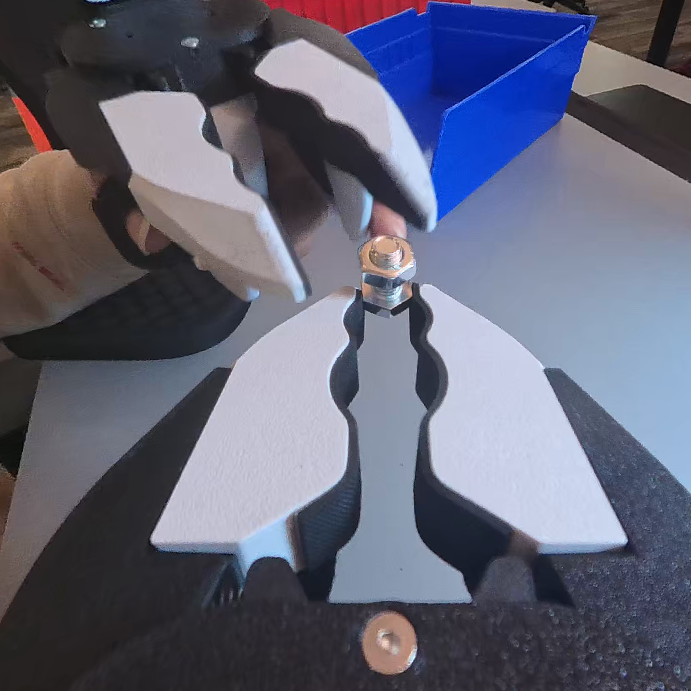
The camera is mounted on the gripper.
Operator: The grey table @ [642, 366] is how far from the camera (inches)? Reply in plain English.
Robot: From the lens, the grey table @ [642, 366] is about 10.6 inches away.
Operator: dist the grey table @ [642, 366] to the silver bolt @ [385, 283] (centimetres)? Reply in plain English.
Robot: From the grey table @ [642, 366] to the silver bolt @ [385, 283] it is 23.4 centimetres.
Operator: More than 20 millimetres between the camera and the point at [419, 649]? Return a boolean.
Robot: true
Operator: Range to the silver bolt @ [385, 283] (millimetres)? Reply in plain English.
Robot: From the viewpoint of this photo, the silver bolt @ [385, 283] is 115 millimetres away.
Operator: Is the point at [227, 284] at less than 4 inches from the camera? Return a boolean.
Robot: false
